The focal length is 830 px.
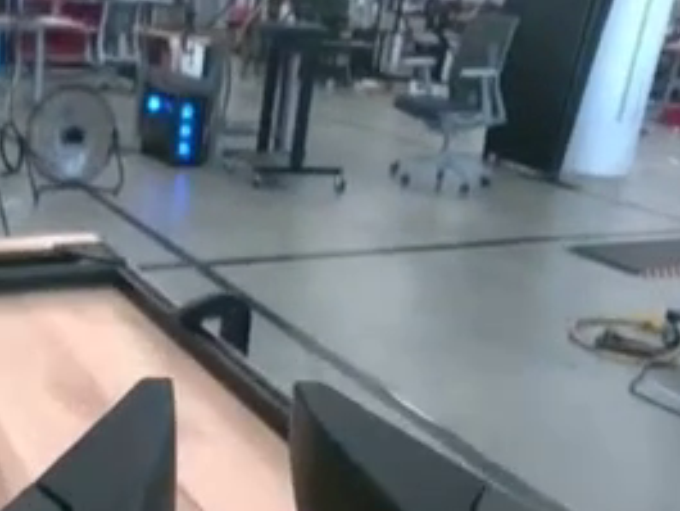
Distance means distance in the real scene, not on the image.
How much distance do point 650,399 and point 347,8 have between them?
11.468ft

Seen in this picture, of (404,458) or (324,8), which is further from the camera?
(324,8)

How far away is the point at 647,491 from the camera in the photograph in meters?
2.426

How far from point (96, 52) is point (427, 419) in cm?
385.1

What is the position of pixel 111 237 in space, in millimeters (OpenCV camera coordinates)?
(-1073, -86, 3794)

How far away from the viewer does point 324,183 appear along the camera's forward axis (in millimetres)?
5472

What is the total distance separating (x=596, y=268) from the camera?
4.515m

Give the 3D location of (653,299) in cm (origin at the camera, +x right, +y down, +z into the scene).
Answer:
(135.4, 19.9, 407.9)

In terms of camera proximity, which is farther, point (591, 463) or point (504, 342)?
point (504, 342)

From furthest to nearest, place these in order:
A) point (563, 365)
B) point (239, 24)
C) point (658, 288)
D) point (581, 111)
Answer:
point (581, 111) → point (239, 24) → point (658, 288) → point (563, 365)

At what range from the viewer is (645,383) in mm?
3159

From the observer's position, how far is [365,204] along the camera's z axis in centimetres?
510.3

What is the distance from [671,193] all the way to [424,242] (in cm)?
252.9

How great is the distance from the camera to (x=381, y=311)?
3436 mm

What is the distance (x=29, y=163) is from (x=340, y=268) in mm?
2033

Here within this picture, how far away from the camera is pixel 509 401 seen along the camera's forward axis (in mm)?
2819

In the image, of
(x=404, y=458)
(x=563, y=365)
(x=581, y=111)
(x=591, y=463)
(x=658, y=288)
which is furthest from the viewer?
(x=581, y=111)

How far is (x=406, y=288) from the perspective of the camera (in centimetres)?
377.1

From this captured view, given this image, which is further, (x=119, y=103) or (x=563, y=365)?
(x=119, y=103)

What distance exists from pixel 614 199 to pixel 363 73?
1.888m

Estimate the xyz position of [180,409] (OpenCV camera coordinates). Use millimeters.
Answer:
(-117, 113, 597)

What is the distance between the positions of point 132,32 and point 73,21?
0.422 m

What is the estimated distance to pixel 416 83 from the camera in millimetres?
6129
